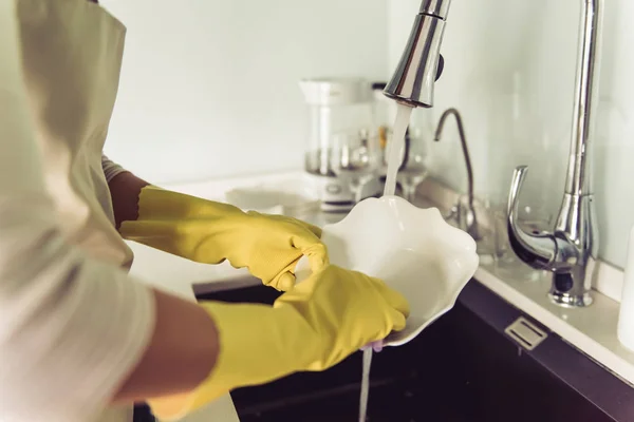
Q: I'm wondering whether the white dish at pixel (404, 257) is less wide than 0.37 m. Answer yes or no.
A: yes
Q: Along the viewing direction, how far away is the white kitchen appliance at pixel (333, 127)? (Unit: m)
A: 1.750
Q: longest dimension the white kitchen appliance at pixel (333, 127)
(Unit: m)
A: 0.246
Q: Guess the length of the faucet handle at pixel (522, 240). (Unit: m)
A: 0.134
